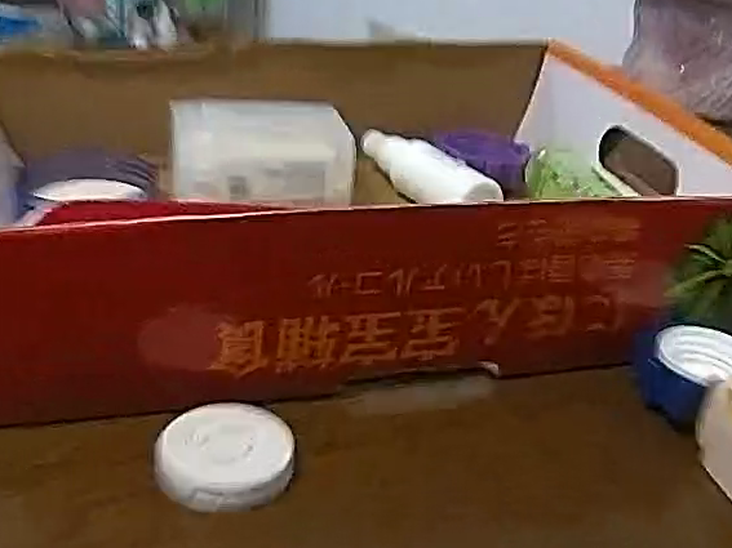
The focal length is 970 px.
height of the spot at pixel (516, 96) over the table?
It's 1.5 inches up.
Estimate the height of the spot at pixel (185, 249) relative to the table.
It's 2.5 inches up.
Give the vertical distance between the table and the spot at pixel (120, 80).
It's 2.0 inches up.
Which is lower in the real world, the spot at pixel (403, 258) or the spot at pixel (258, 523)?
The spot at pixel (258, 523) is lower.
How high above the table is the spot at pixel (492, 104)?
It's 1.3 inches up.
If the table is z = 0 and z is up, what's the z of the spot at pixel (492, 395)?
Its height is 0.0 inches.
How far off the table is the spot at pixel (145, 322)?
It's 1.5 inches up.
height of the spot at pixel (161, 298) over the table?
Its height is 1.8 inches.
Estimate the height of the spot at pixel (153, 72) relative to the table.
Its height is 2.2 inches.
